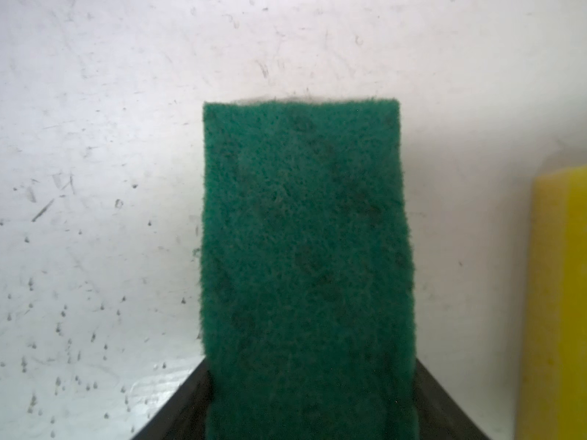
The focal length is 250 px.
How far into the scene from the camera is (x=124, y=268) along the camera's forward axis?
10.7 centimetres

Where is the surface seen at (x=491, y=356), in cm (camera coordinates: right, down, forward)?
(8.0, 5.1, 9.5)

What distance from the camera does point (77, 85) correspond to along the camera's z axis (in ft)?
0.375

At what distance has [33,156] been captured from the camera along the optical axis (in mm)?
113

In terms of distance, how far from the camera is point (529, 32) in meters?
0.103

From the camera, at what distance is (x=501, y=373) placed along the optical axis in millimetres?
94

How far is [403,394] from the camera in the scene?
7.4 cm

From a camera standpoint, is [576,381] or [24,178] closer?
[576,381]

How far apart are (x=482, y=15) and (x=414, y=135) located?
2.45 inches

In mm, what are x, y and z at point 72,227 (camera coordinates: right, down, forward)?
(-92, 3, 110)

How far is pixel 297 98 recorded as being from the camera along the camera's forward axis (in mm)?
107

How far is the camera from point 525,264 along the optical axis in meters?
0.096

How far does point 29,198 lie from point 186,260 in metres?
0.071

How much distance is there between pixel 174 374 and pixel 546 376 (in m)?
0.139

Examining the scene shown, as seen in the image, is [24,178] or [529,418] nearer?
[529,418]

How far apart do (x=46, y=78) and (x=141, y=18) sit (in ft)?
0.157

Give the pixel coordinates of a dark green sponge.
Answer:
(302, 248)
